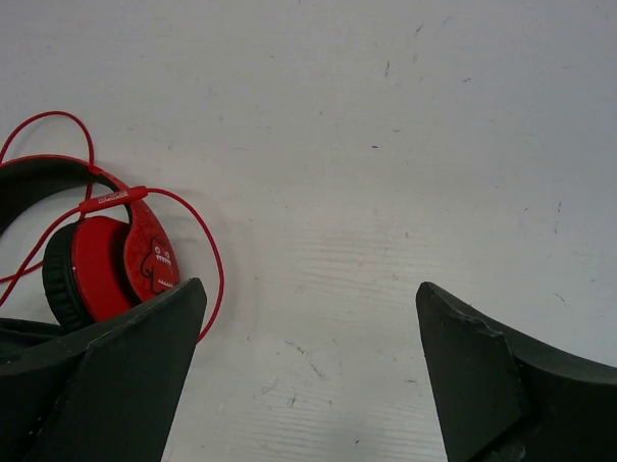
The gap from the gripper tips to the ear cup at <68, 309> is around 6.1 inches.
